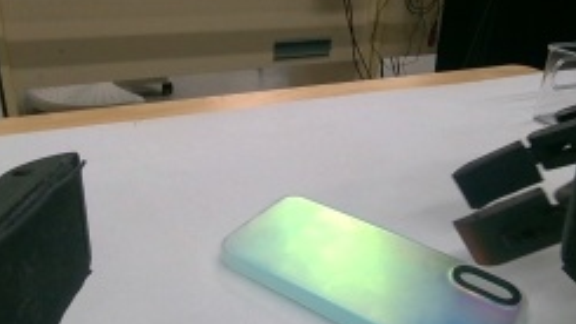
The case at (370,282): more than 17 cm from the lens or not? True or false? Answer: true
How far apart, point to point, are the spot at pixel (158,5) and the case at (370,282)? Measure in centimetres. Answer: 133.5
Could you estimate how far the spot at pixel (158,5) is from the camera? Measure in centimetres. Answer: 142.4
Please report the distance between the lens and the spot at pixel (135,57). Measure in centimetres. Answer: 146.5
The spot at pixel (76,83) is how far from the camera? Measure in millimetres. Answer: 1422
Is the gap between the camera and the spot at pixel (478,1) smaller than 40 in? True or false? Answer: false
